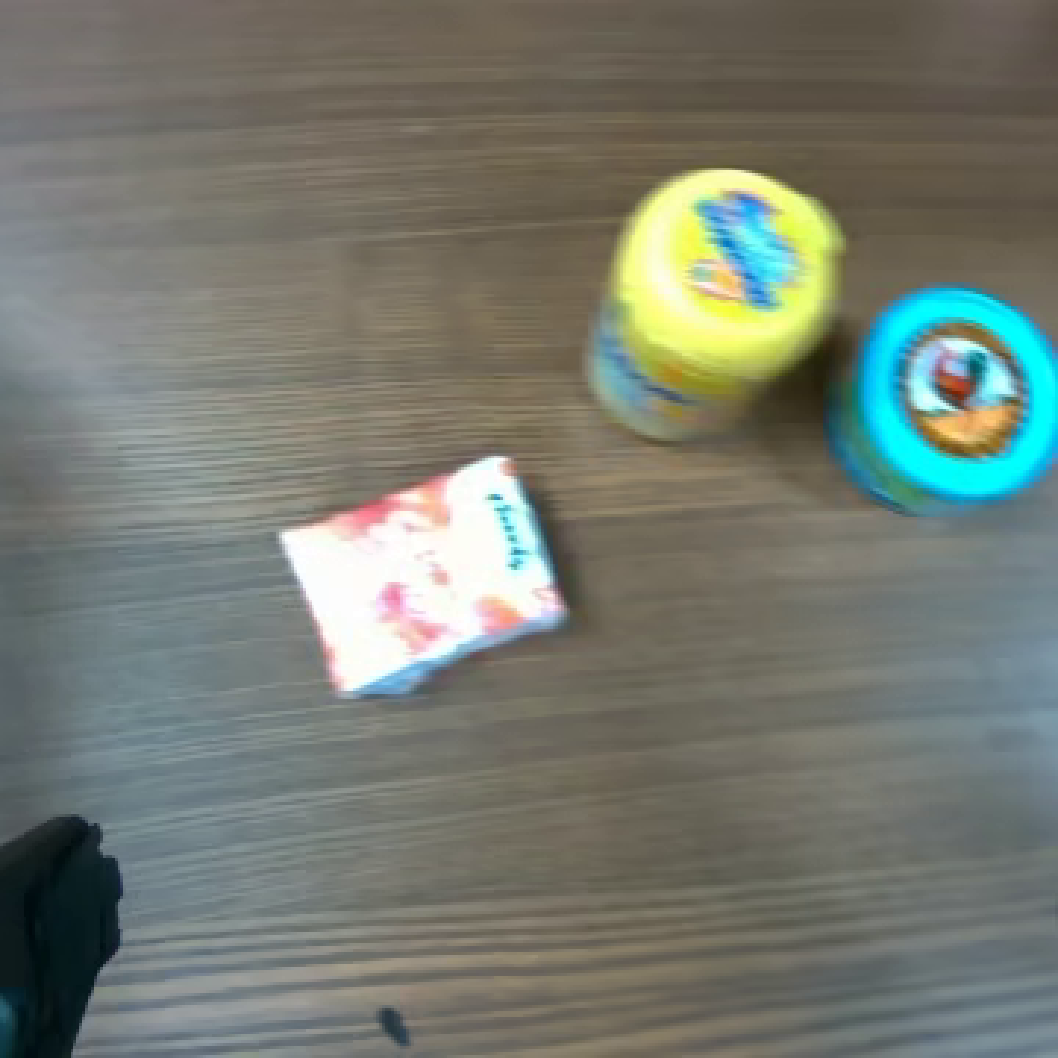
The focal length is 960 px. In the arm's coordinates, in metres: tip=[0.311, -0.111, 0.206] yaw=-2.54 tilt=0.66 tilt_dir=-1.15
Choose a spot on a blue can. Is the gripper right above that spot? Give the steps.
Blue can: pixel (950, 407)
Going straight down, the gripper lands at: (491, 766)
Gap right in the picture: about 0.149 m
Gap up in the picture: about 0.118 m
Picture right, in the arm's axes = (cos(yaw), sin(yaw)) = (cos(-2.54), sin(-2.54)) = (-0.824, -0.566)
Picture up, in the arm's axes = (-sin(yaw), cos(yaw)) = (0.566, -0.824)
Move = gap right * picture right + gap up * picture up = 0.149 * (-0.824, -0.566) + 0.118 * (0.566, -0.824) = (-0.056, -0.182) m
Goal = tip + move = (0.311, -0.111) + (-0.056, -0.182) = (0.255, -0.293) m
Length of the move = sqrt((-0.056)^2 + (-0.182)^2) = 0.190 m
Lined up (within 0.02 m)? 0.190 >= 0.02, so no
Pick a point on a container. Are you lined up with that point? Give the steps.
Container: pixel (721, 289)
Going straight down, the gripper lands at: (491, 766)
Gap right in the picture: about 0.052 m
Gap up in the picture: about 0.123 m
Picture right, in the arm's axes = (cos(yaw), sin(yaw)) = (cos(-2.54), sin(-2.54)) = (-0.824, -0.566)
Picture up, in the arm's axes = (-sin(yaw), cos(yaw)) = (0.566, -0.824)
Move = gap right * picture right + gap up * picture up = 0.052 * (-0.824, -0.566) + 0.123 * (0.566, -0.824) = (0.027, -0.131) m
Goal = tip + move = (0.311, -0.111) + (0.027, -0.131) = (0.338, -0.242) m
Length of the move = sqrt(0.027^2 + (-0.131)^2) = 0.134 m
Lined up (within 0.02 m)? 0.134 >= 0.02, so no
